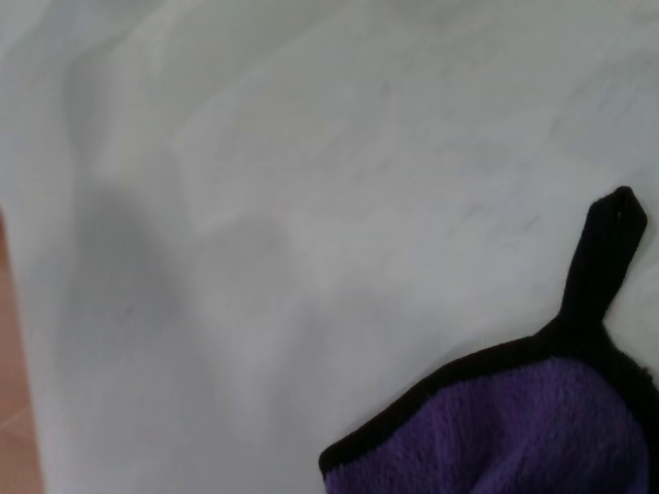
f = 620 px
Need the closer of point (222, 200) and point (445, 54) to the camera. point (445, 54)
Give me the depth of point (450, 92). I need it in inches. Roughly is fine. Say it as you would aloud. twelve inches
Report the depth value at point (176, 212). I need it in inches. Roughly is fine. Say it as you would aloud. fourteen inches
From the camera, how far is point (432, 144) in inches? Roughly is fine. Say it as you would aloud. twelve inches
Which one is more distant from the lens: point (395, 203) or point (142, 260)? point (142, 260)
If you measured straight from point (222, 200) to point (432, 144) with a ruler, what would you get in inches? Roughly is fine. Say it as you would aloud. five inches
